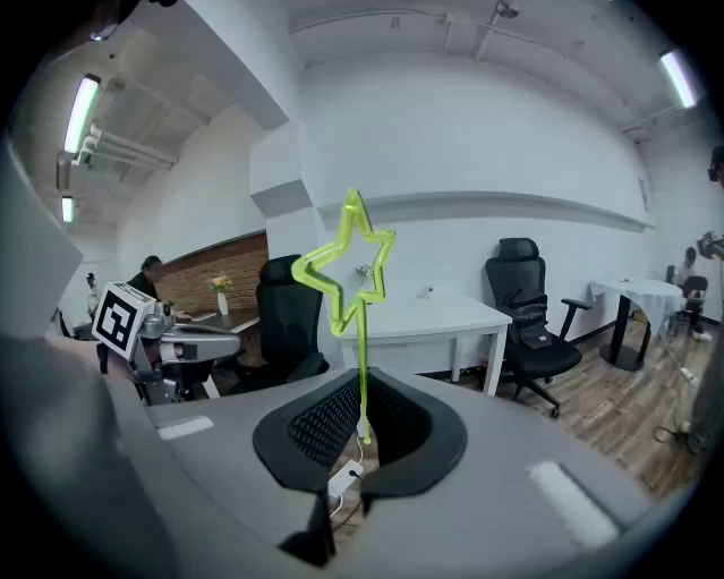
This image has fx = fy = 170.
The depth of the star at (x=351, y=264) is 126.6 centimeters.
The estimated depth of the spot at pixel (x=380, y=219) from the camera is 118.5 centimeters.
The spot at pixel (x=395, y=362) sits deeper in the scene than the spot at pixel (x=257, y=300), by 29.7 centimeters.
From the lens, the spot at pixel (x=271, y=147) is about 88.2 centimeters away.
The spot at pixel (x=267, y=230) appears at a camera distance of 113.2 centimeters.
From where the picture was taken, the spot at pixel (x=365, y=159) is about 98.5 centimeters away.
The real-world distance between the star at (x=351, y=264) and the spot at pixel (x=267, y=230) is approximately 67.8 centimeters.
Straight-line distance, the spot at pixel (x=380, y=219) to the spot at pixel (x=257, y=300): 103.1 centimeters.
